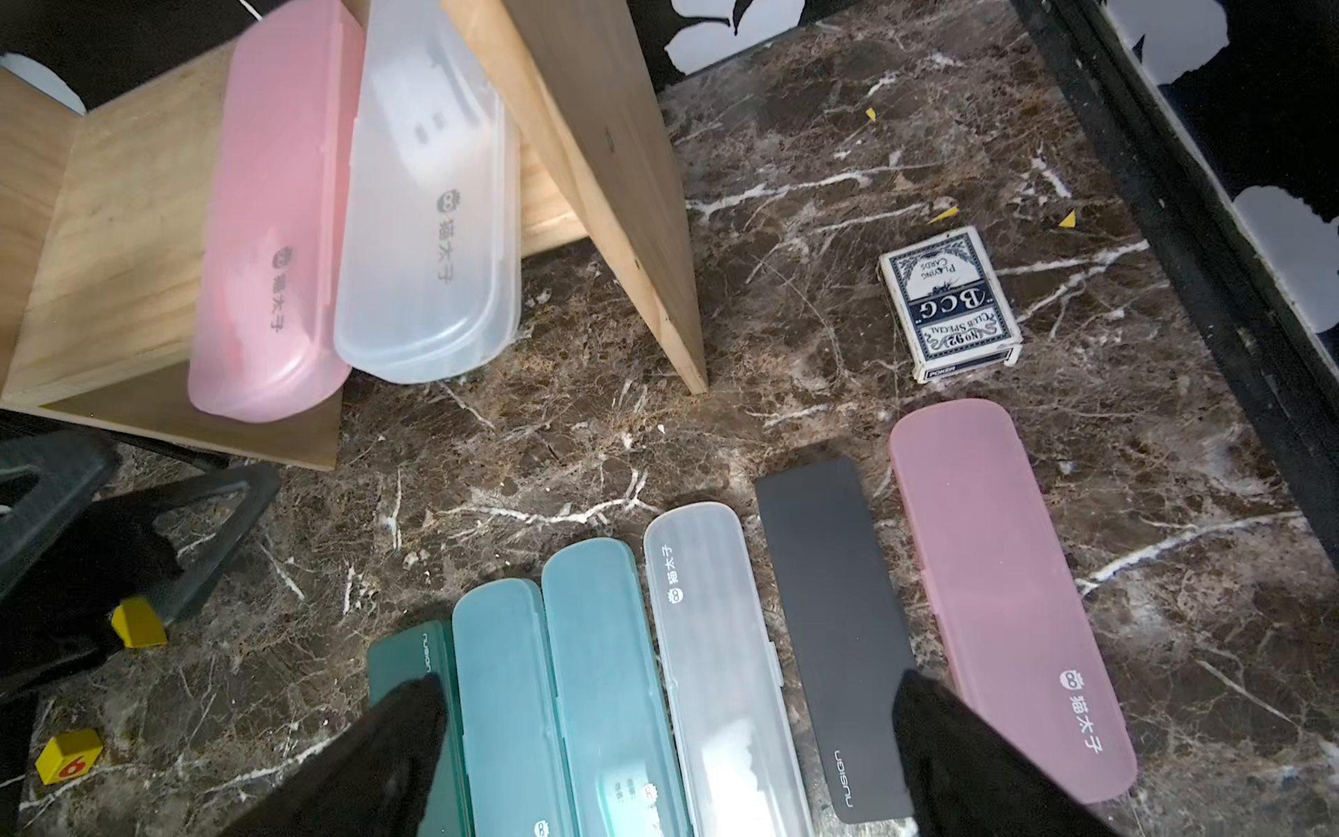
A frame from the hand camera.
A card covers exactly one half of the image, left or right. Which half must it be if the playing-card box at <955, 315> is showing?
left
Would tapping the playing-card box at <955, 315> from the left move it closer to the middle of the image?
no
